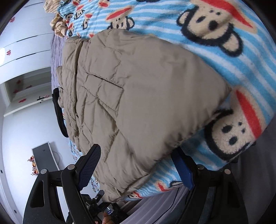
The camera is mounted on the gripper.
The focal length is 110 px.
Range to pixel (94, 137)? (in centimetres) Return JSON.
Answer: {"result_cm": 20.3}
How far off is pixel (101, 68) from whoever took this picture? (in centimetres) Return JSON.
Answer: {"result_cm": 14.6}
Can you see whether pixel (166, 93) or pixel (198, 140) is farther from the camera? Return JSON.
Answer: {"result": "pixel (198, 140)"}
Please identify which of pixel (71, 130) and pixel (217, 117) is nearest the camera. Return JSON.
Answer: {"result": "pixel (217, 117)"}
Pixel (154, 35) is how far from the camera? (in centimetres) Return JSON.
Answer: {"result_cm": 10.7}
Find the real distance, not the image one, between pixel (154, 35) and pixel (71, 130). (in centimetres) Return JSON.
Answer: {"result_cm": 54.7}
